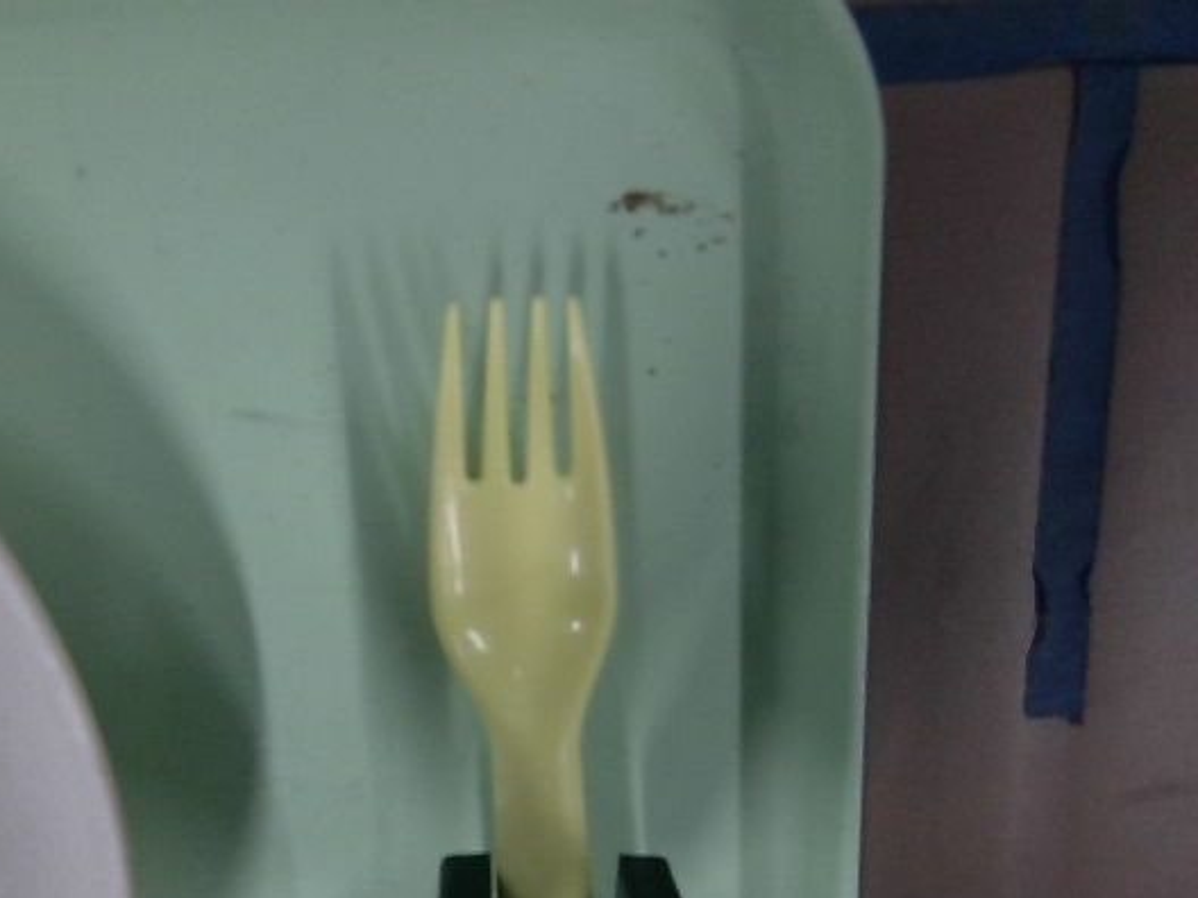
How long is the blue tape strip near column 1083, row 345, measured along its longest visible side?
9.9 cm
